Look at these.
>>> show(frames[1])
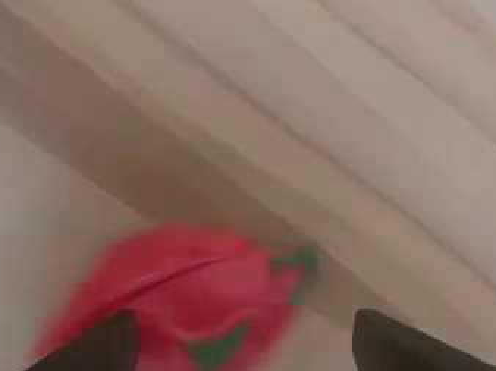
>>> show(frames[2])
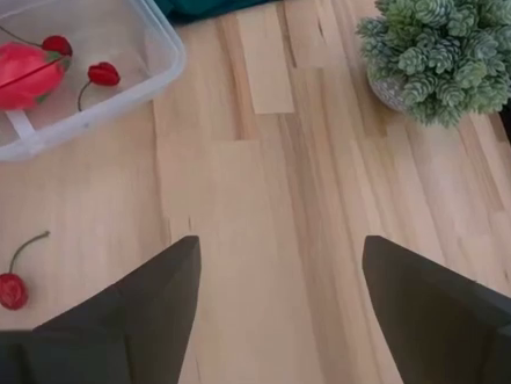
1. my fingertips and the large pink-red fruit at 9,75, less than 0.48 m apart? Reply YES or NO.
YES
